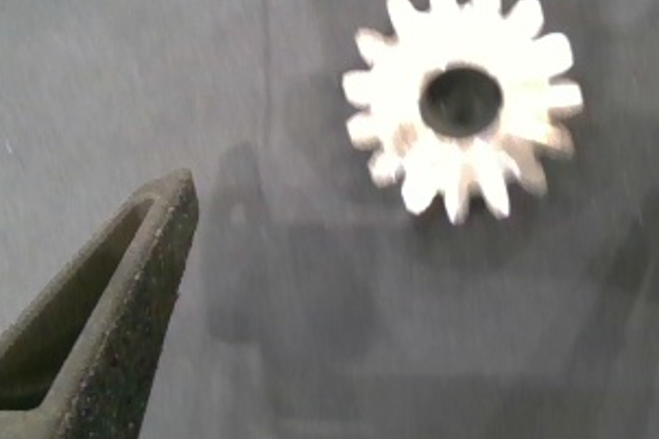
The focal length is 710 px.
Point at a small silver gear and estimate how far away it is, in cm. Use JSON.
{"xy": [463, 97], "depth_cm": 14.7}
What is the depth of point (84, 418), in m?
0.079
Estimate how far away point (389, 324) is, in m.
0.167
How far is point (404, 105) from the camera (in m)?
0.126
